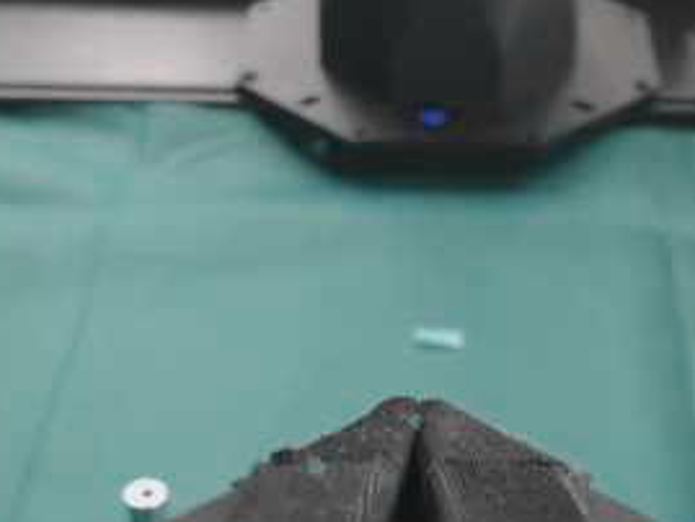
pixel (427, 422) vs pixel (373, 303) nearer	Pixel (427, 422).
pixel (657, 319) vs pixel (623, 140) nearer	Pixel (657, 319).
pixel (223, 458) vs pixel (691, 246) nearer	Pixel (223, 458).
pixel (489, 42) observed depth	0.762m.
